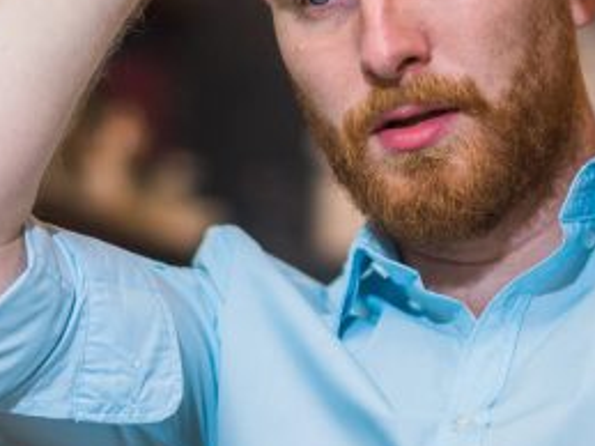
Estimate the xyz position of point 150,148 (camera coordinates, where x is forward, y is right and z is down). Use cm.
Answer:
(472, -32, -16)

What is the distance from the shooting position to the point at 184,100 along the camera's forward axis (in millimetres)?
4741

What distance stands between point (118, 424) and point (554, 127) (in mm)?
377

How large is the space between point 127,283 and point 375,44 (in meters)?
0.25

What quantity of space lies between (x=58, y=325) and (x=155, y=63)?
3.25 m

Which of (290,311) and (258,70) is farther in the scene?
(258,70)

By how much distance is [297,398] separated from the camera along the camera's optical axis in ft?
5.04

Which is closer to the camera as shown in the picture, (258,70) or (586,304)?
(586,304)

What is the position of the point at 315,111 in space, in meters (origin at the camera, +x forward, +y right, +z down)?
(1.59, 0.01, -0.08)

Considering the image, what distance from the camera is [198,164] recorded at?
15.4 feet

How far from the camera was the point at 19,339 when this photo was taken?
1500 mm

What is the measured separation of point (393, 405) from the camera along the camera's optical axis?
59.5 inches

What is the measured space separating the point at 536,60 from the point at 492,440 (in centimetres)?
29

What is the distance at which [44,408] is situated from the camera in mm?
1527

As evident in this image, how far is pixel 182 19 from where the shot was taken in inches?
187

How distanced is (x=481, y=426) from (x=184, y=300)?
0.29 m

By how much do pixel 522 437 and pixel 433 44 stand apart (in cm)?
28

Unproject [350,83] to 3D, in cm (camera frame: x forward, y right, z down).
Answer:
(155, 4, -10)

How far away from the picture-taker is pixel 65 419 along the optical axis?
5.04 feet

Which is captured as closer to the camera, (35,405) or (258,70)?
(35,405)

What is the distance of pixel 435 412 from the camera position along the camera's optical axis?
4.90ft
